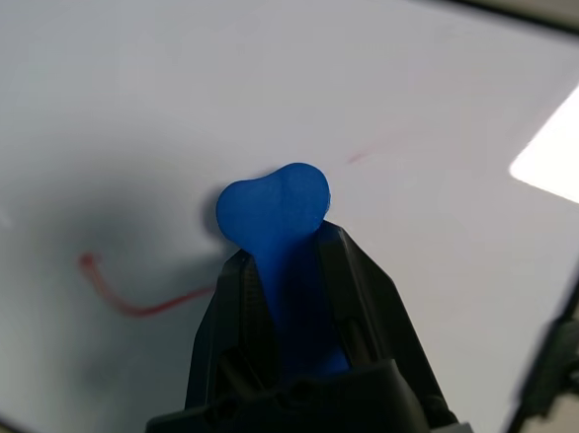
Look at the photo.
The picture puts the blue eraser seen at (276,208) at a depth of 4.9 inches.
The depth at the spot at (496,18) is 5.5 inches.
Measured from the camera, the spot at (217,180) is 5.9 inches away.
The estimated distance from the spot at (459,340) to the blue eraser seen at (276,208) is 3.7 inches.
